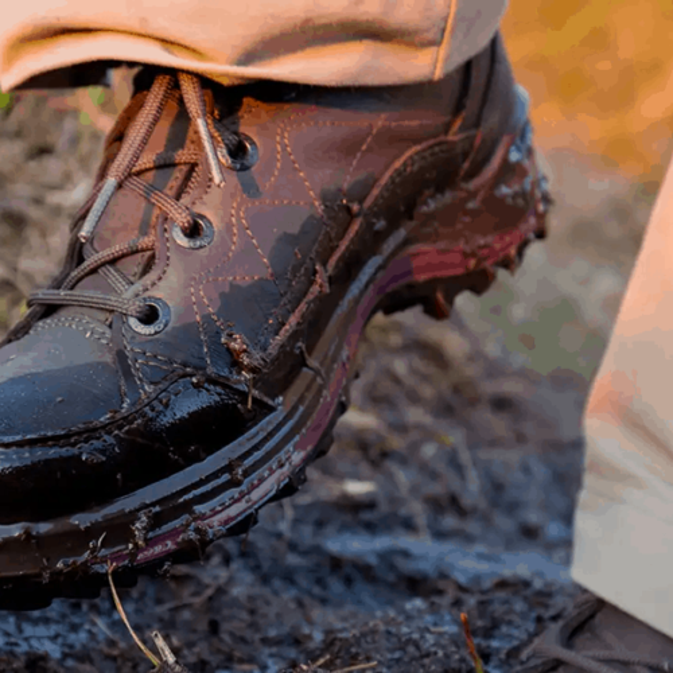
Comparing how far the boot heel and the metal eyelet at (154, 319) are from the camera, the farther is the boot heel.
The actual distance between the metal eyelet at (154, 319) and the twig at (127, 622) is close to 108 mm.
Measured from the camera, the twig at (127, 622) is 439 mm away.
